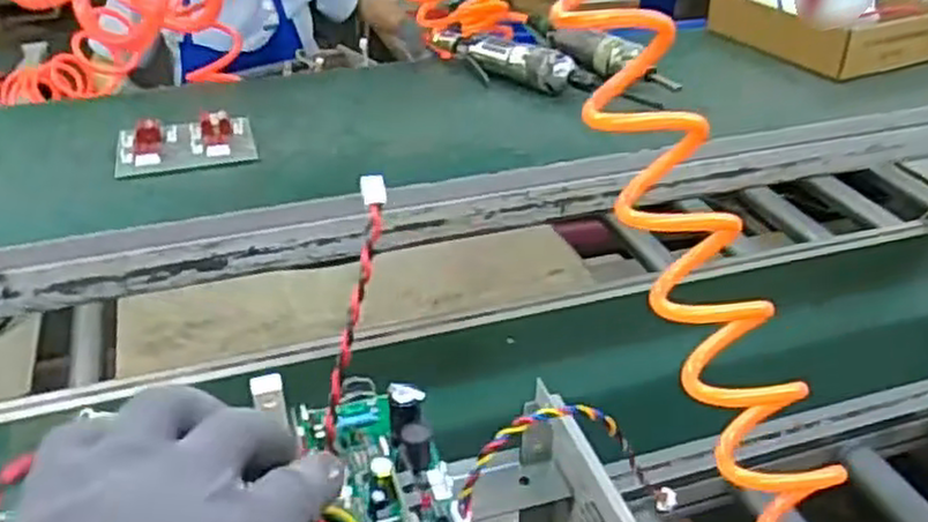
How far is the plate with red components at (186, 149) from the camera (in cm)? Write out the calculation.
Edges: (116, 152), (253, 134)
Real size across the view ≈ 12.3 cm
Size in pixels = sqrt((253 - 116)^2 + (152 - 134)^2) = 138 px
Focal length ≈ 820 px
Distance = focal length * real size / size in pixels = 820 * 12.3 / 138 = 73.1 cm
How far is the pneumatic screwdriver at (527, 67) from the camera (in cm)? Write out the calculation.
Edges: (433, 44), (600, 83)
Real size across the view ≈ 18.2 cm
Size in pixels = sqrt((600 - 433)^2 + (83 - 44)^2) = 171 px
Distance = focal length * real size / size in pixels = 820 * 18.2 / 171 = 87.3 cm
